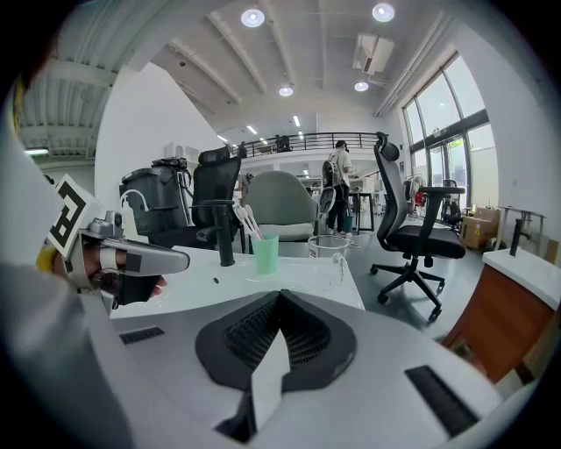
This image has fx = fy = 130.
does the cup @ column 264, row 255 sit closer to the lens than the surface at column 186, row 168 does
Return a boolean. True
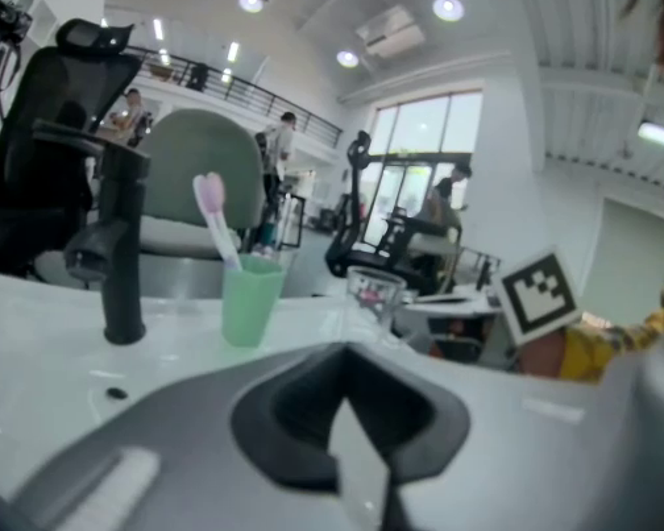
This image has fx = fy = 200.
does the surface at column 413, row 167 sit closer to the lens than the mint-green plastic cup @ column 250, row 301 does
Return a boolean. False
